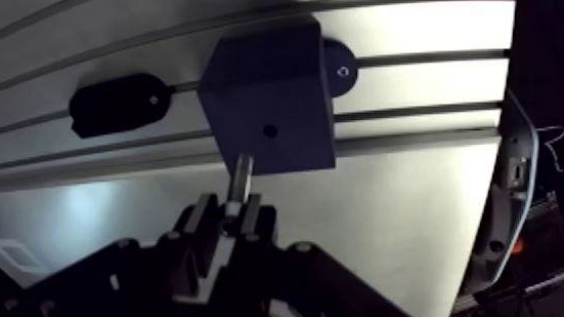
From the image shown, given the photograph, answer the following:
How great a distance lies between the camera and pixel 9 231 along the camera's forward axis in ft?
1.587

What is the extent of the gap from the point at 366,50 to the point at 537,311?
89.18 inches

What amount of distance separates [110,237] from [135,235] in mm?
44

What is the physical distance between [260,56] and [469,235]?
307 millimetres

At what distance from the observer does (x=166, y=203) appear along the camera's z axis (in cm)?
40.2

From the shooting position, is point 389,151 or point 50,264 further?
point 50,264

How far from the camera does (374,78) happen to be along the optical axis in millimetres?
291

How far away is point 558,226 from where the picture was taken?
153.5 centimetres

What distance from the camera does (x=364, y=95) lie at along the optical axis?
0.302m

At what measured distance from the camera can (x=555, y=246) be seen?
1.485 metres

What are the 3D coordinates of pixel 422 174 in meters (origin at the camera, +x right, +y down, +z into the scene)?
(0.127, 0.014, 0.340)

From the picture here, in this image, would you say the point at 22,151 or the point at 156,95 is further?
the point at 22,151

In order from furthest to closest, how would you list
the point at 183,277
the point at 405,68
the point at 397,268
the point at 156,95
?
1. the point at 397,268
2. the point at 156,95
3. the point at 405,68
4. the point at 183,277

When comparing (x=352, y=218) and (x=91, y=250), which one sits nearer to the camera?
(x=352, y=218)

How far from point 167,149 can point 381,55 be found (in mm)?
210

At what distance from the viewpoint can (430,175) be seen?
34.0 centimetres

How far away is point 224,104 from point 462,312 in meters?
1.857

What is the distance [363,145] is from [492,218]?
176 mm

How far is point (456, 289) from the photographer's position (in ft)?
1.580

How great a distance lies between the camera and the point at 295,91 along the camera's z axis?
0.224 m

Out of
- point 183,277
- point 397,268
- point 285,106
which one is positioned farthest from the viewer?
point 397,268

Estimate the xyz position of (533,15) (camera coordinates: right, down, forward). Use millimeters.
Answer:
(840, -490, 1059)

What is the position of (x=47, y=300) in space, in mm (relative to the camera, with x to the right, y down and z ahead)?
(-71, 42, 97)
